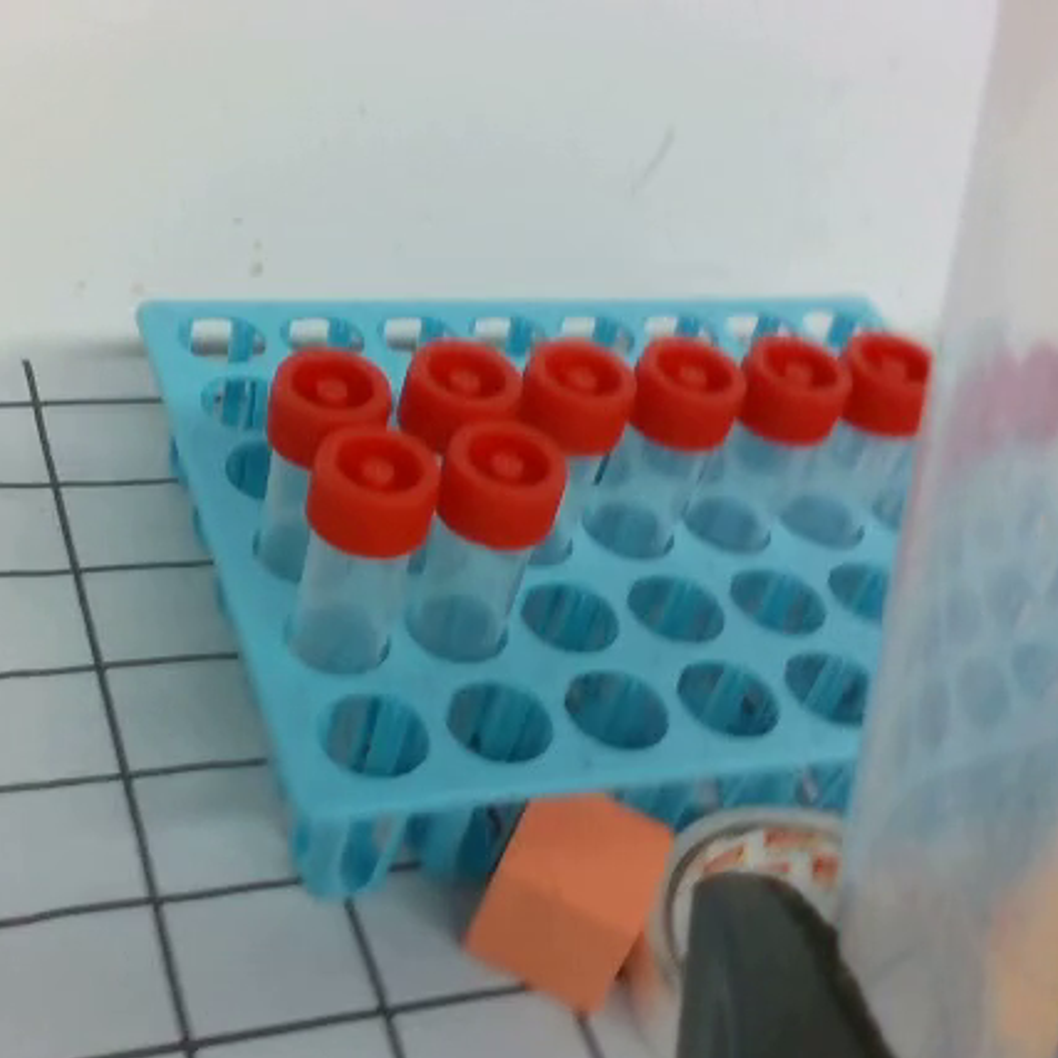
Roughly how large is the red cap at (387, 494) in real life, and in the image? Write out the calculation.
True size ≈ 2.8 cm
Opposite edges: (310, 480), (434, 504)
Size in pixels = √((434 − 310)² + (504 − 480)²) = 126 px
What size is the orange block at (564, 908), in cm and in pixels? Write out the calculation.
True size ≈ 5.0 cm
Opposite edges: (528, 982), (617, 803)
Size in pixels = √((617 − 528)² + (982 − 803)²) = 200 px
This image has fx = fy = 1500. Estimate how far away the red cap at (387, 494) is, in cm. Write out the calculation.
Depth = focal length × true size ÷ size in pixels = 1500 × 2.8 ÷ 126 = 33.3 cm
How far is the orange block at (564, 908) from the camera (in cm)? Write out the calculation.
Depth = focal length × true size ÷ size in pixels = 1500 × 5.0 ÷ 200 = 37.5 cm
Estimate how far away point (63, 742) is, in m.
0.407
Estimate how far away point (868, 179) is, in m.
0.615
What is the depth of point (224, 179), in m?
0.510
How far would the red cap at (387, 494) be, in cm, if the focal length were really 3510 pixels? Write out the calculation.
Depth = focal length × true size ÷ size in pixels = 3510 × 2.8 ÷ 126 = 78.0 cm
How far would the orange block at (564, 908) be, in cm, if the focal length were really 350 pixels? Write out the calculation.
Depth = focal length × true size ÷ size in pixels = 350 × 5.0 ÷ 200 = 8.8 cm
